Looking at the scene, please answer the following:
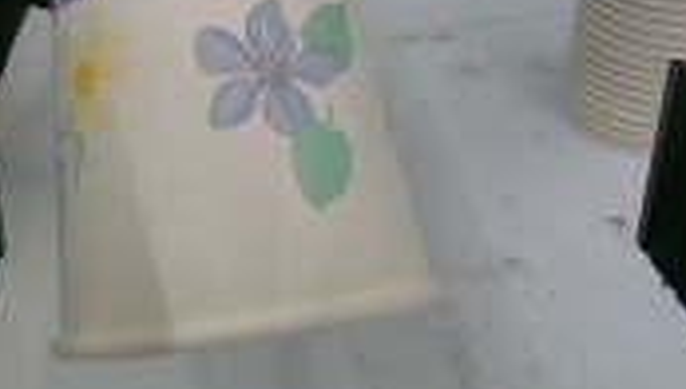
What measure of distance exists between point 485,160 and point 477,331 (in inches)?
3.98

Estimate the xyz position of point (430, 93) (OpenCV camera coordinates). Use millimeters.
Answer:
(42, -51, 433)

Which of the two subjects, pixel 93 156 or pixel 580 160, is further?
pixel 580 160

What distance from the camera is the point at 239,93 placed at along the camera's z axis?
0.133 m

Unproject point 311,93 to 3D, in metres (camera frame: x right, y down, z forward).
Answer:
(-0.005, -0.016, 0.137)

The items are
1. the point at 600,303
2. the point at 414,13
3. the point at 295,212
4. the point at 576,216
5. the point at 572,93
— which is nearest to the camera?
the point at 295,212

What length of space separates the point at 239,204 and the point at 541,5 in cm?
40.7

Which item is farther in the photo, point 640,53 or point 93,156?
point 640,53

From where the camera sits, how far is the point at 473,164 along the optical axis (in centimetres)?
38.8

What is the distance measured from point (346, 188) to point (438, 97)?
0.302 m

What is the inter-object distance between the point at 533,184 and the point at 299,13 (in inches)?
9.94

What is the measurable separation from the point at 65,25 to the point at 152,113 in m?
0.027

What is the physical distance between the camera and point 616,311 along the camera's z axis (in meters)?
0.318

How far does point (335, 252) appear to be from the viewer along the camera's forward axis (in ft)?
0.437

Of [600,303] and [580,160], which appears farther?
[580,160]

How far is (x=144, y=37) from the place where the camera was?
135 millimetres

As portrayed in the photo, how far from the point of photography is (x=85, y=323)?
13.2cm

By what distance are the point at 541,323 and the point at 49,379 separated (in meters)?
0.175

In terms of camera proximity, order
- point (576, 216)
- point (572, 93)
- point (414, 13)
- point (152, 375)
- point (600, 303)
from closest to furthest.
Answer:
point (152, 375)
point (600, 303)
point (576, 216)
point (572, 93)
point (414, 13)

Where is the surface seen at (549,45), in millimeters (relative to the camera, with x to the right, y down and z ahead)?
(108, -79, 467)

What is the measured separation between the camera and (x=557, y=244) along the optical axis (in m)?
0.346

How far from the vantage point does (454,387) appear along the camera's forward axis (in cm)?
29.3

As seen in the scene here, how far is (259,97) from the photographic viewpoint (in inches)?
5.26
